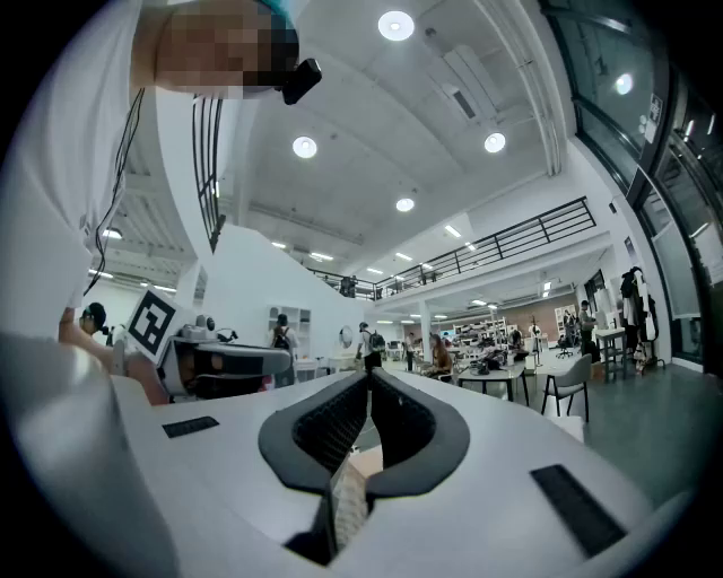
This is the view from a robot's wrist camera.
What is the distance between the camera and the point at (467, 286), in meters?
Depth: 4.247 meters.
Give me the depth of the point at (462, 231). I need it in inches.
Roughly 247.0 inches.
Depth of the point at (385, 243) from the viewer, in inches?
Somewhere near 271.5 inches.
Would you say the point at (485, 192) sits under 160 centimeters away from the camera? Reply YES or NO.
NO.
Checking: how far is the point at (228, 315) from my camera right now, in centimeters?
Approximately 261.9 centimeters.
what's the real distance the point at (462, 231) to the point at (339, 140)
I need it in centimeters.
The distance is about 551.7 centimeters.
